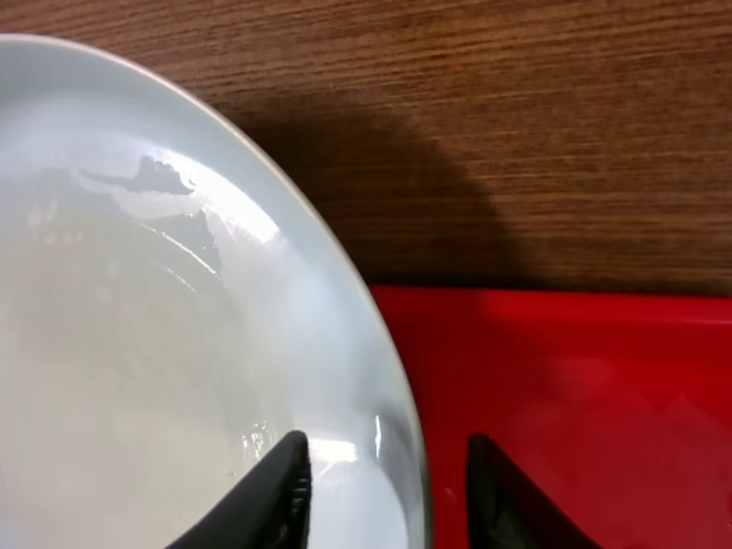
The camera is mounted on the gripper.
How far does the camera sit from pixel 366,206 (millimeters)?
around 128 millimeters
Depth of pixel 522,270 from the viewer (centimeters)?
around 11.6 centimeters
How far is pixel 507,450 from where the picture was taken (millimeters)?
around 116 millimeters
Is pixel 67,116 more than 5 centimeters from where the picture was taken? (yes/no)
yes
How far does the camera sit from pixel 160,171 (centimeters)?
around 10.7 centimeters
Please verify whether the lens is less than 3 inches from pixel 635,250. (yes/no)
no
